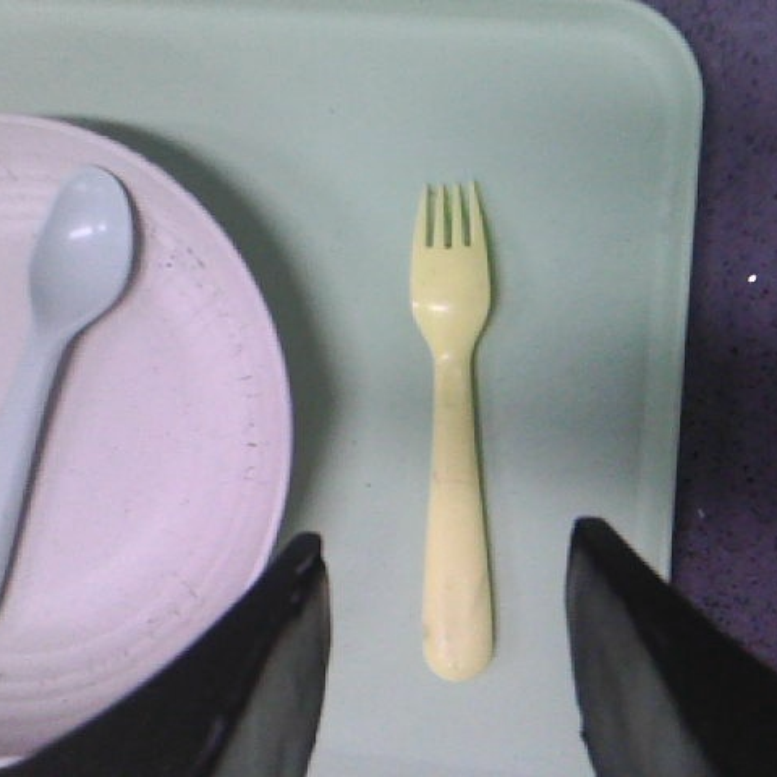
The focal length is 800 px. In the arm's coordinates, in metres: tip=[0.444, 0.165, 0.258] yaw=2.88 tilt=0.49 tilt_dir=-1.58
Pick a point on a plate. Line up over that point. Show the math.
Plate: pixel (143, 470)
Spot straight below the gripper: (521, 516)
Error right in the image ≈ -0.122 m
Error up in the image ≈ 0.018 m
Image right, in the arm's axes = (cos(yaw), sin(yaw)) = (cos(2.88), sin(2.88)) = (-0.966, 0.259)
Image up, in the arm's axes = (-sin(yaw), cos(yaw)) = (-0.259, -0.966)
Move = error right · image right + error up · image up = -0.122 · (-0.966, 0.259) + 0.018 · (-0.259, -0.966) = (0.113, -0.049) m
Target = tip + move = (0.444, 0.165) + (0.113, -0.049) = (0.557, 0.116) m
Distance to move = √(0.113² + (-0.049)²) = 0.123 m
Lined up already (within 0.02 m)? 0.123 ≥ 0.02, so no
